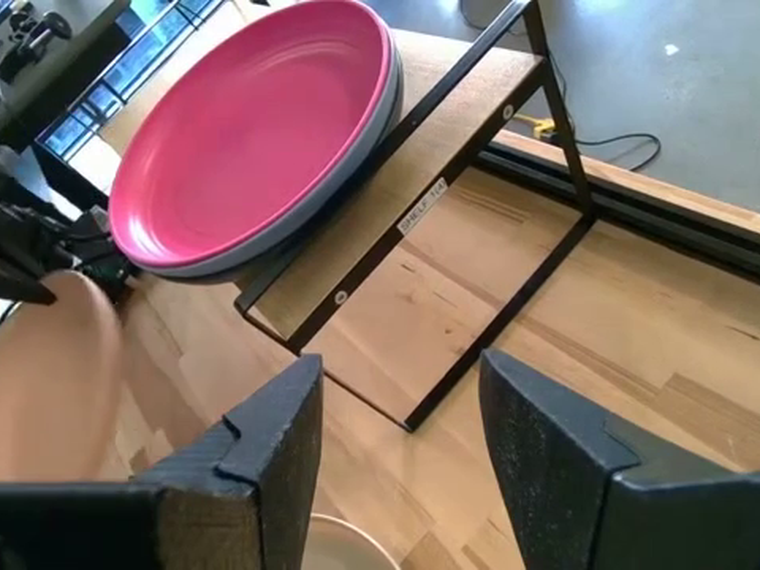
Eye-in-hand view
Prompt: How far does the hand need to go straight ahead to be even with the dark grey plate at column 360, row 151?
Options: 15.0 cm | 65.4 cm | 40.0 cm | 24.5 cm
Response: 15.0 cm

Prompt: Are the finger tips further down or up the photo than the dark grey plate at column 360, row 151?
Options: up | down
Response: down

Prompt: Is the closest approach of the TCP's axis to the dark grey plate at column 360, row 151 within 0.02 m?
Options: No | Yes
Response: No

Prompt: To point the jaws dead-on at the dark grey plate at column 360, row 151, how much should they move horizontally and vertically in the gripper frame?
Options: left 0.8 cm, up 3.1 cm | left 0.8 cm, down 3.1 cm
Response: left 0.8 cm, up 3.1 cm

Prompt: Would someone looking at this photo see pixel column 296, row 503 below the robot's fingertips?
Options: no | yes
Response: yes

